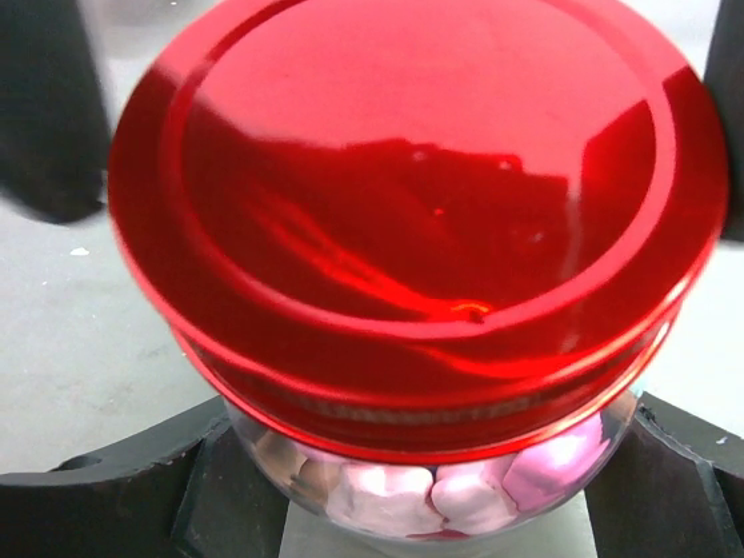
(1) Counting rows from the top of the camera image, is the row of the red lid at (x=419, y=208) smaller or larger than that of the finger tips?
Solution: smaller
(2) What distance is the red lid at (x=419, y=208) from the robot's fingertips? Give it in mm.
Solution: 103 mm
